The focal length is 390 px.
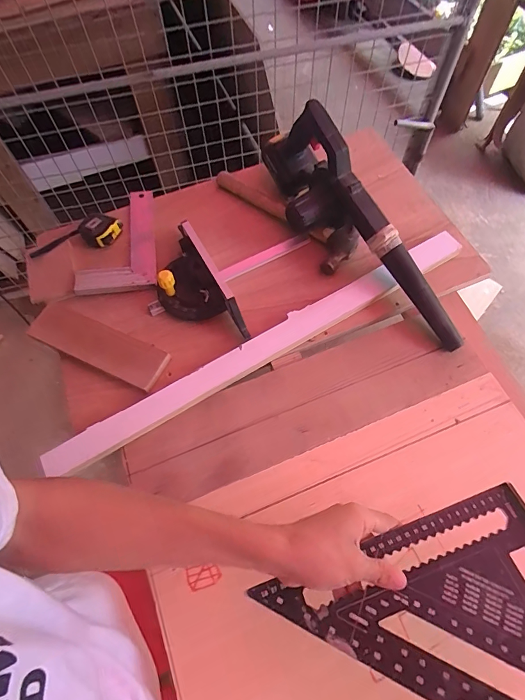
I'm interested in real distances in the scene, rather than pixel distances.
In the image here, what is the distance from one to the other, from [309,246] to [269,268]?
0.08 meters

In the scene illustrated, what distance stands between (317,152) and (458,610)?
2.221 feet

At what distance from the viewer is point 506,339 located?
5.159 ft

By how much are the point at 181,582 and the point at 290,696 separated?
182 millimetres

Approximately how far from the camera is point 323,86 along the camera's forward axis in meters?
1.17

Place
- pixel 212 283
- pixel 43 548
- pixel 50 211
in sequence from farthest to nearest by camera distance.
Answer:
pixel 50 211 → pixel 212 283 → pixel 43 548

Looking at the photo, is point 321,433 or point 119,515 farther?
point 321,433

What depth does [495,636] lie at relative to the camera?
1.187 ft

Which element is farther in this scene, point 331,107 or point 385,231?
point 331,107

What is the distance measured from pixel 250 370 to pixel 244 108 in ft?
3.02

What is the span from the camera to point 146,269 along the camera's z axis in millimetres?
807

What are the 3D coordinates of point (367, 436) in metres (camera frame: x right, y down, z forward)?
(0.156, 0.127, 0.574)

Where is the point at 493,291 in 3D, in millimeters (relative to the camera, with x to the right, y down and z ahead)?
(968, -246, 1628)

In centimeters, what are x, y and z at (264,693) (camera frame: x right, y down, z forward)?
(0.3, 41.1, 46.5)

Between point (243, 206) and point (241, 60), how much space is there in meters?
0.55

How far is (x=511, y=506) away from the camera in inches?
16.36

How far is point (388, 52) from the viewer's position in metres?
1.17

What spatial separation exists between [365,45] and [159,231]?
87.2 centimetres

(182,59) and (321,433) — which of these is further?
(182,59)

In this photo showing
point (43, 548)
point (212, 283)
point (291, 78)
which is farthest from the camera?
point (291, 78)

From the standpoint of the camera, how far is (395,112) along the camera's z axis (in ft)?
4.32

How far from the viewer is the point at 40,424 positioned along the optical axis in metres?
1.68

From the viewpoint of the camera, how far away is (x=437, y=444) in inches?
22.26
